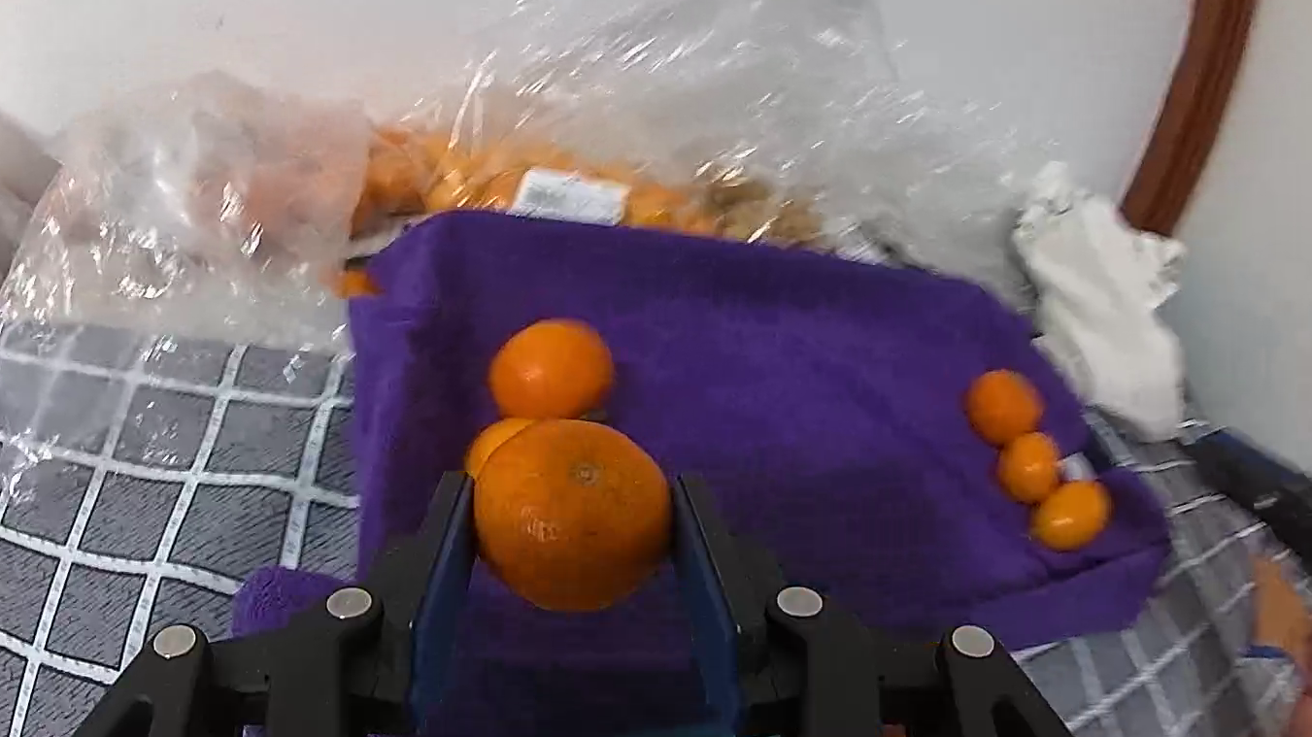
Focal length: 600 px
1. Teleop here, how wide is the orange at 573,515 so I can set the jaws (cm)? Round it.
Approximately 4 centimetres
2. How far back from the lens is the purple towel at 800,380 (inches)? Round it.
Approximately 10 inches
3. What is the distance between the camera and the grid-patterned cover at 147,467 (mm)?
Approximately 170 millimetres
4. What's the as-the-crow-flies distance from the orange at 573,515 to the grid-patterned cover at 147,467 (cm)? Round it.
Approximately 17 centimetres
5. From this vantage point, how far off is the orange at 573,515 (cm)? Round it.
Approximately 10 centimetres
